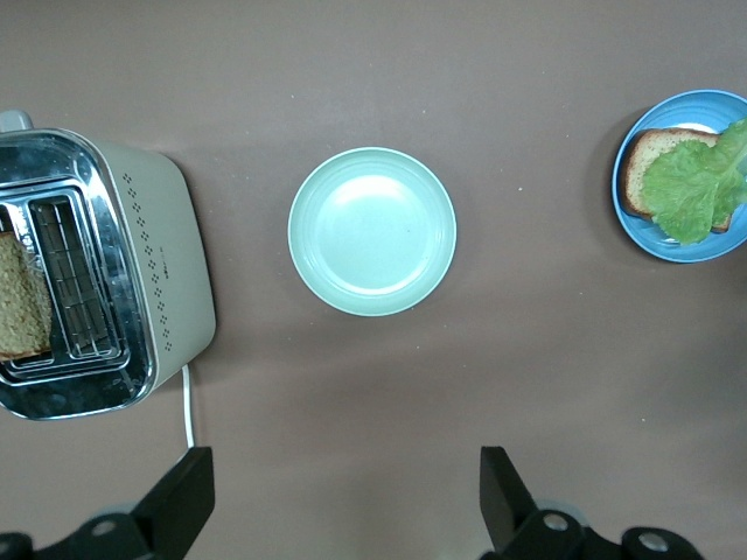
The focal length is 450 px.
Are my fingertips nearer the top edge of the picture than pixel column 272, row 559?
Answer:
yes
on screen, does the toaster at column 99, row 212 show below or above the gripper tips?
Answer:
above
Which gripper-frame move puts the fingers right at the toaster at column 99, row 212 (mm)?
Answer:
left by 221, up by 103 and forward by 219
